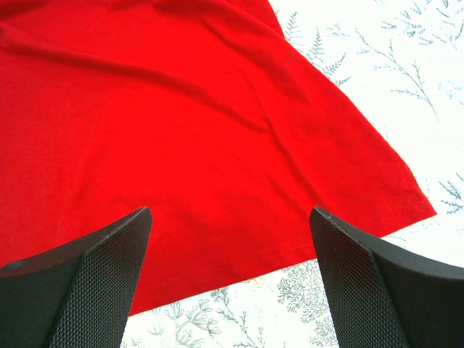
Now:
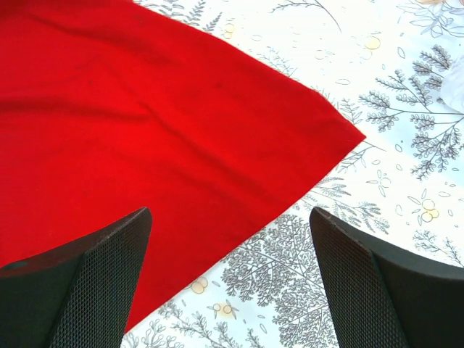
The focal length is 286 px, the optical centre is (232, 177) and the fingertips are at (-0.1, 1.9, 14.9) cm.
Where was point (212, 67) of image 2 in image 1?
[332, 113]
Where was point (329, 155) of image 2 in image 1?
[401, 217]
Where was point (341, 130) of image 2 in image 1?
[417, 201]
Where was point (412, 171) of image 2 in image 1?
out of view
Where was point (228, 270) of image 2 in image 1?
[284, 280]
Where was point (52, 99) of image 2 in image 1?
[192, 87]
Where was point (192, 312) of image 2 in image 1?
[240, 305]
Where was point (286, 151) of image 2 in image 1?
[367, 201]
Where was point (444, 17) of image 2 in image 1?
out of view
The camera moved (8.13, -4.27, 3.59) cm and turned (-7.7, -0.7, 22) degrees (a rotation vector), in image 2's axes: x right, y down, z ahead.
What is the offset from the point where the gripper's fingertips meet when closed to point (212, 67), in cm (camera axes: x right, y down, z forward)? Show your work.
Same point in image 1: (332, 113)
Lens distortion: small
Without the rotation = (332, 113) rotated by (7.7, 0.7, -22) degrees = (300, 36)
Parallax in x = 300 - 212 = 88 px
Pixels from centre = 300 - 232 = 68 px
Depth = (focal length * move right - pixels from centre * move ahead) / parallax = (286 * 8.13 - 68 * 3.59) / 88 = (2325.18 - 244.12) / 88 = 2081.06 / 88 = 23.6 cm
Right of the camera = (x - centre x) * depth / focal length = (212 - 232) * 23.6 / 286 = -1.7 cm
Down from the camera = (y - centre y) * depth / focal length = (67 - 177) * 23.6 / 286 = -9.1 cm
Offset = (right, down, depth) - fingertips = (-1.7, -9.1, 23.6) - (-0.1, 1.9, 14.9) = (-1.6, -11.0, 8.7) cm
Would the fingertips close on that exact spot? no
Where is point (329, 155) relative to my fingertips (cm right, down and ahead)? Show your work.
Same point in image 1: (401, 217)
Lens distortion: small
Without the rotation = (401, 217) rotated by (7.7, 0.7, -22) degrees = (402, 112)
Parallax in x = 402 - 329 = 73 px
Pixels from centre = 402 - 232 = 170 px
Depth = (focal length * move right - pixels from centre * move ahead) / parallax = (286 * 8.13 - 170 * 3.59) / 73 = (2325.18 - 610.3) / 73 = 1714.88 / 73 = 23.5 cm
Right of the camera = (x - centre x) * depth / focal length = (329 - 232) * 23.5 / 286 = 8.0 cm
Down from the camera = (y - centre y) * depth / focal length = (155 - 177) * 23.5 / 286 = -1.8 cm
Offset = (right, down, depth) - fingertips = (8.0, -1.8, 23.5) - (-0.1, 1.9, 14.9) = (8.1, -3.7, 8.6) cm
Would the fingertips close on that exact spot? no
